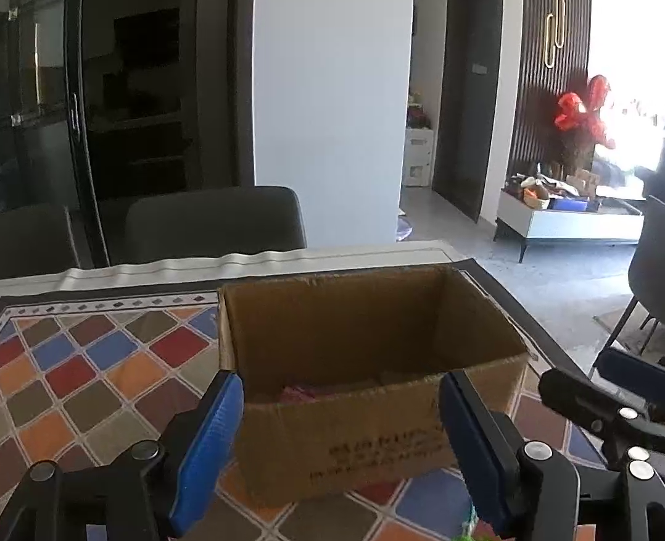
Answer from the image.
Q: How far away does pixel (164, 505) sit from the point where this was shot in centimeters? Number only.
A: 6.1
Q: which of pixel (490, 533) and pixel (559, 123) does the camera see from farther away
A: pixel (559, 123)
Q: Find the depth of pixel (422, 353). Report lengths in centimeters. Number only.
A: 43.3
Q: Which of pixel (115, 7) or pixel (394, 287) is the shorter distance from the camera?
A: pixel (394, 287)
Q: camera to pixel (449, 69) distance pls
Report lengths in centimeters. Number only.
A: 303.7
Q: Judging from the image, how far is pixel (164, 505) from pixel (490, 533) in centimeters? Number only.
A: 32.8
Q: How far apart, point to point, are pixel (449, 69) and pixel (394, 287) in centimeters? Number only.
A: 340.8
